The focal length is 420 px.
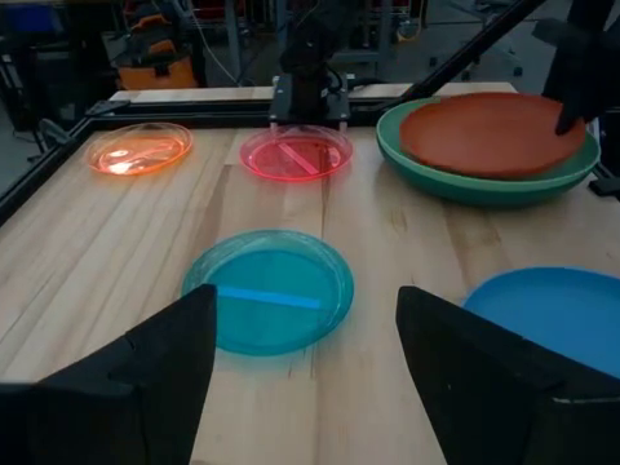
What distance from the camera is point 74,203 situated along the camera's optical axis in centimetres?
51.7

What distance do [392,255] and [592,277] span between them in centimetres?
17.0

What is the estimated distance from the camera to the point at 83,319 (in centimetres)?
36.9

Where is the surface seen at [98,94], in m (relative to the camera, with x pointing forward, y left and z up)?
(2.648, 1.392, 0.906)

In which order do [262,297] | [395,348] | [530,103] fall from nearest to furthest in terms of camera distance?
[395,348], [262,297], [530,103]

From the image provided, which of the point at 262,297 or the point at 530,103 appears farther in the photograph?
the point at 530,103

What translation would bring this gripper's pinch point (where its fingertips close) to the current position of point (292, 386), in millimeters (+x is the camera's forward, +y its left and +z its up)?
(210, 16, -99)

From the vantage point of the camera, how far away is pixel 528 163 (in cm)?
49.5

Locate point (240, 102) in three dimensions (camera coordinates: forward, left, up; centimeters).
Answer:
(73.4, 12.4, 23.0)

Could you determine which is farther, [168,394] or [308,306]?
[308,306]

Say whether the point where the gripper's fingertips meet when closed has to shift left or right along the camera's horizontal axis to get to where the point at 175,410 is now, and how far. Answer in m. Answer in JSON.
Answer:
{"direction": "left", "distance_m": 0.025}

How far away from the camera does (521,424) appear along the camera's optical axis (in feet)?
0.214

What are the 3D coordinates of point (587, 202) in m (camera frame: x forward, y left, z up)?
(0.508, -0.320, 0.035)

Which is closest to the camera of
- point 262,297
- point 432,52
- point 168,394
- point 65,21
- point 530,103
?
point 168,394

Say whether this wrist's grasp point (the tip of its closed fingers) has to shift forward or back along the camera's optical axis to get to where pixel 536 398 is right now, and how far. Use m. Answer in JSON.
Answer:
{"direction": "back", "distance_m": 0.048}

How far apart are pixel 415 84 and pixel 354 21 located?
0.479ft

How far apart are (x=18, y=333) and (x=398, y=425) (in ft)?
1.090

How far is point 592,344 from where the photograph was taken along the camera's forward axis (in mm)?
343

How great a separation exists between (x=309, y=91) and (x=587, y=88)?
346 mm

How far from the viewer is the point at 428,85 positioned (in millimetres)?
648

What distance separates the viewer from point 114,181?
0.560 metres

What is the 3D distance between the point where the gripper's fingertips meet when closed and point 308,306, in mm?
274

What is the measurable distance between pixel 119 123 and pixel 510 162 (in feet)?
1.972

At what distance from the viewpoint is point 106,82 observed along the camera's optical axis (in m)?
2.686

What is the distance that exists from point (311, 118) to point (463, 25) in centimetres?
404.7

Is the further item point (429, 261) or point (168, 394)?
point (429, 261)

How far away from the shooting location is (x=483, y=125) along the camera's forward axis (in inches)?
23.01
